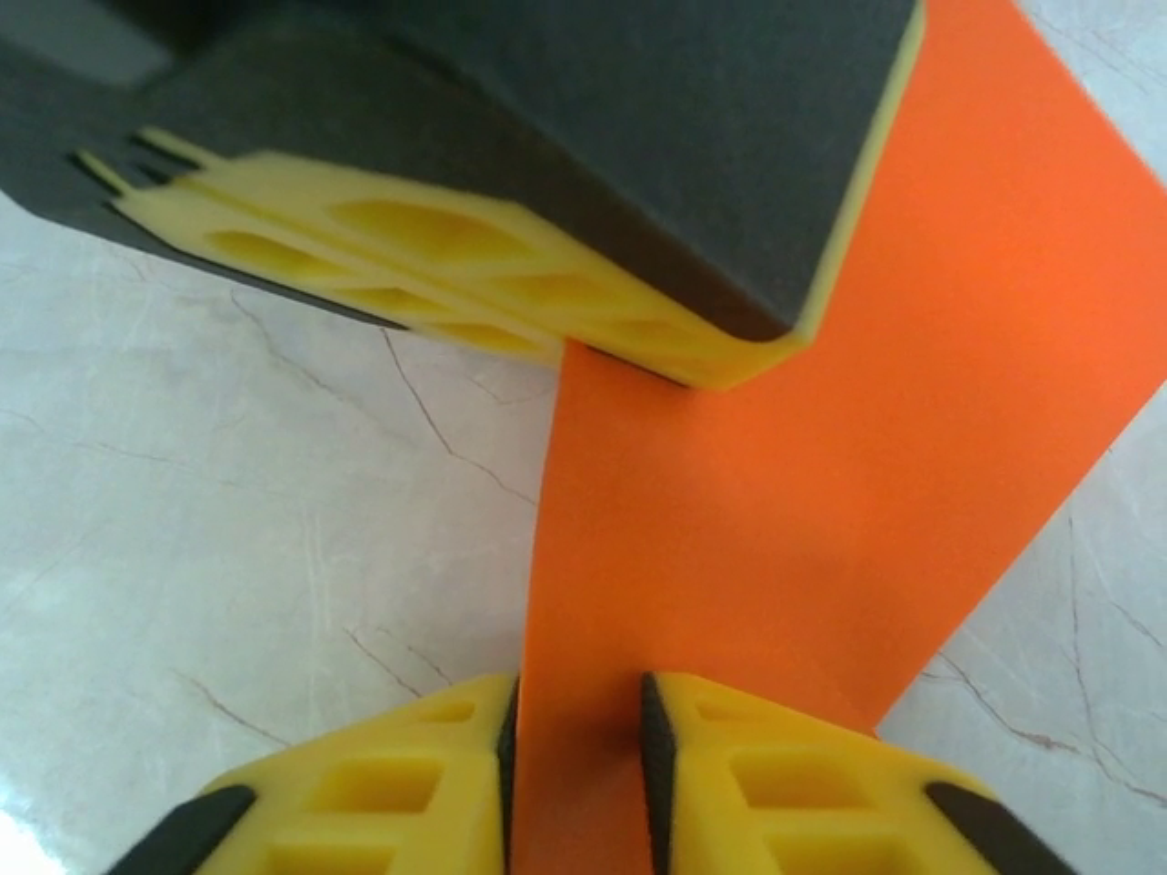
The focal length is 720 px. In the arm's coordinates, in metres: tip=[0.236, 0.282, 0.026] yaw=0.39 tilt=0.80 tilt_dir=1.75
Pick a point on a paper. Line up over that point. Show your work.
Paper: pixel (821, 458)
Spot straight below the gripper: (586, 710)
Error right in the picture ≈ 0.040 m
Error up in the picture ≈ 0.037 m
Picture right, in the arm's axes = (cos(yaw), sin(yaw)) = (cos(0.39), sin(0.39)) = (0.925, 0.380)
Picture up, in the arm's axes = (-sin(yaw), cos(yaw)) = (-0.380, 0.925)
Move = error right · picture right + error up · picture up = 0.040 · (0.925, 0.380) + 0.037 · (-0.380, 0.925) = (0.023, 0.049) m
New position = tip + move = (0.236, 0.282) + (0.023, 0.049) = (0.259, 0.331) m
Length of the move = √(0.023² + 0.049²) = 0.054 m
Lined up to begin with (within 0.02 m)? 0.054 ≥ 0.02, so no
